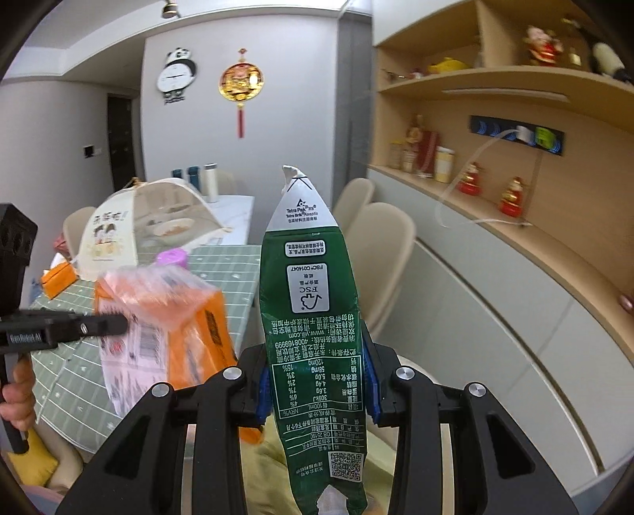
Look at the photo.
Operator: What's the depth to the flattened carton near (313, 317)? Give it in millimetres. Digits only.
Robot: 86
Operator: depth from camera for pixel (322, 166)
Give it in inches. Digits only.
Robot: 83.2
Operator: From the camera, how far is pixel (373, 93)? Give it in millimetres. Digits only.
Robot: 1109
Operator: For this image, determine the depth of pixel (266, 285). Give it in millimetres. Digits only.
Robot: 86
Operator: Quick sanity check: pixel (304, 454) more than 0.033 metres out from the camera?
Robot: Yes
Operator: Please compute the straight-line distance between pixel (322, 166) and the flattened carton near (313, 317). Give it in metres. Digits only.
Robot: 2.234
